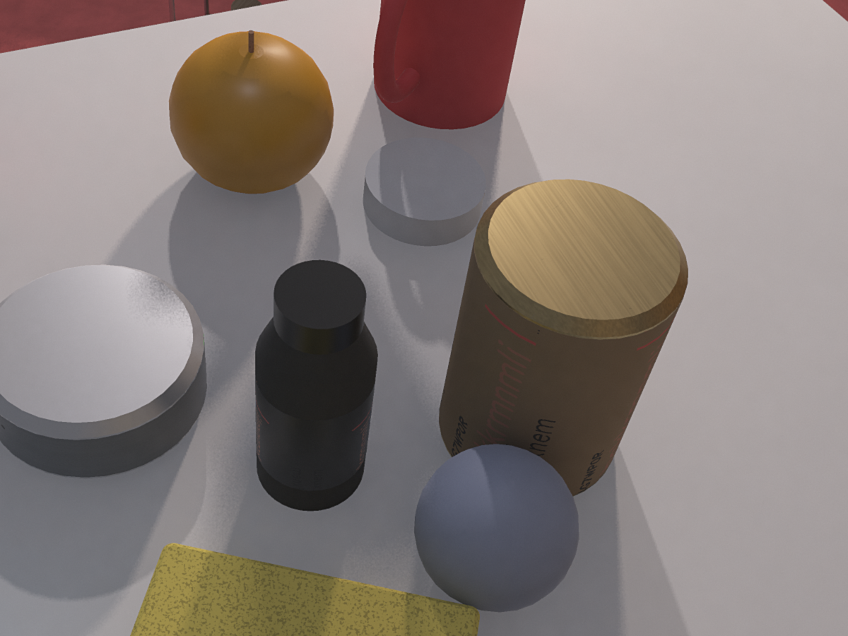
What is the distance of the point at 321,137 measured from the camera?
0.50 metres

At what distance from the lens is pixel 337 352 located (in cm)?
35.7

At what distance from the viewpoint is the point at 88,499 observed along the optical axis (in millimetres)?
409

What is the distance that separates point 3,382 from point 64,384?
0.072ft

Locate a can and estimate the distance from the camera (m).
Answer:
(560, 324), 0.348 m

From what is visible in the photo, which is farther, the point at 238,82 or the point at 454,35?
the point at 454,35

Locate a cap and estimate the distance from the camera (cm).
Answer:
(423, 191), 51.4 cm

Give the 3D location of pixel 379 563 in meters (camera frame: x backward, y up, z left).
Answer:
(-0.406, -0.091, 0.017)

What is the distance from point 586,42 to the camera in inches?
25.12

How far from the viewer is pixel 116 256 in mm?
490

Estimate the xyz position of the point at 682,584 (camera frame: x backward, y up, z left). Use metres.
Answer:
(-0.414, -0.101, -0.098)

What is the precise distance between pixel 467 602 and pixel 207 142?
233 mm

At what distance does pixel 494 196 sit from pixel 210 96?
5.88 inches

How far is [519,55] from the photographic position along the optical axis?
2.041ft

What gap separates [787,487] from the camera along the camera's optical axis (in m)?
0.45

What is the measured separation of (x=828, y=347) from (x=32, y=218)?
14.57 inches

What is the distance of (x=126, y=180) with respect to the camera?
52.2 cm

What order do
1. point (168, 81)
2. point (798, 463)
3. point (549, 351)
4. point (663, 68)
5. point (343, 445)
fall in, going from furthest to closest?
point (663, 68), point (168, 81), point (798, 463), point (343, 445), point (549, 351)

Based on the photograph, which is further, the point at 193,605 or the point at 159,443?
the point at 159,443
